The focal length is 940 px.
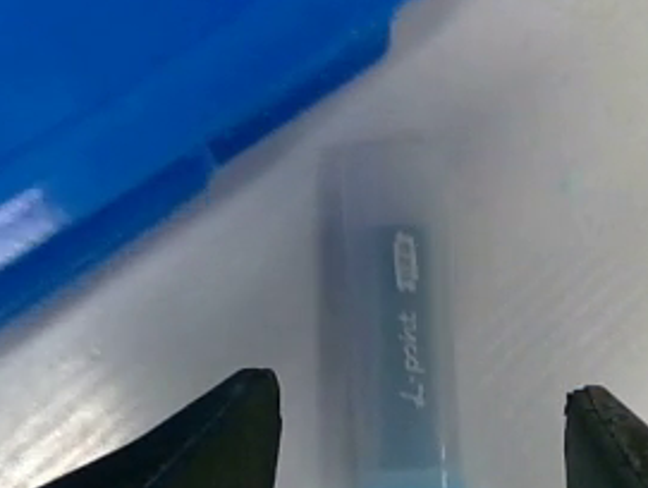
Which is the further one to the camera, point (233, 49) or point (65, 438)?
point (65, 438)

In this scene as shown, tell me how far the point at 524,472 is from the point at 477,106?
0.090 meters

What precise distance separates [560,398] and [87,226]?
0.130 meters

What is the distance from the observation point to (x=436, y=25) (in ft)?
0.751

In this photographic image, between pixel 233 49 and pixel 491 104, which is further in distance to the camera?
pixel 491 104

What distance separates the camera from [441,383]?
219 mm

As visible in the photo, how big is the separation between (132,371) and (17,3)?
8.4cm

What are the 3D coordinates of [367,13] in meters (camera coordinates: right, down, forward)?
(0.007, -0.034, 0.141)

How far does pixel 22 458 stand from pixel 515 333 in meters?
0.115

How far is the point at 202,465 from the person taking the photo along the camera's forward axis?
0.108m

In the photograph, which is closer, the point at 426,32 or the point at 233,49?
the point at 233,49

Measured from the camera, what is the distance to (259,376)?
0.471 feet

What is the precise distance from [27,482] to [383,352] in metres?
0.082

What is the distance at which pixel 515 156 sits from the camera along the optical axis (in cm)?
22.8

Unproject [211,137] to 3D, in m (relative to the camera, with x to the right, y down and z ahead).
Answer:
(-0.016, -0.015, 0.138)

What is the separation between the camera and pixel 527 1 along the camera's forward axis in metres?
0.232

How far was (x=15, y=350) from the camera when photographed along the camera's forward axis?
21.3 centimetres

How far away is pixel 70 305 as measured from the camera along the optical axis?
0.215 meters

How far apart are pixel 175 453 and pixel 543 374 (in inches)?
5.34

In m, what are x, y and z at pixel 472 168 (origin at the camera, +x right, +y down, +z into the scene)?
(0.036, -0.018, 0.227)

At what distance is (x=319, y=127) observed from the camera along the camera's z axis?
224 mm
